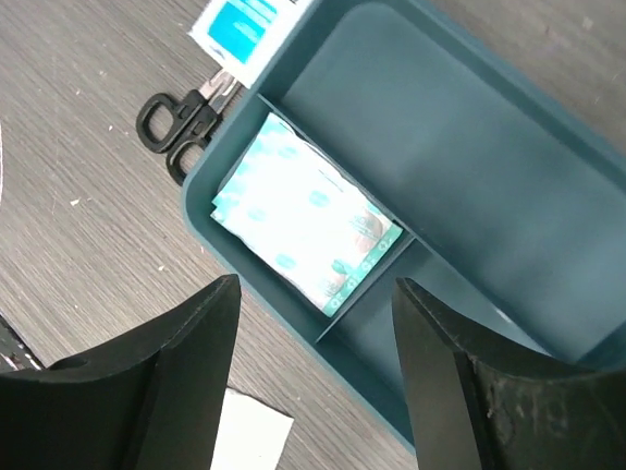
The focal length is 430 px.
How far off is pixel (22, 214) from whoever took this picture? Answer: approx. 0.304 m
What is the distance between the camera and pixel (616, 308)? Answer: approx. 0.191 m
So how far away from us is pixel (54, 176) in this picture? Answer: approx. 0.291 m
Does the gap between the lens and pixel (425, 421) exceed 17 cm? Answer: no
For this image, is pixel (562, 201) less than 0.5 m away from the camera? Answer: yes
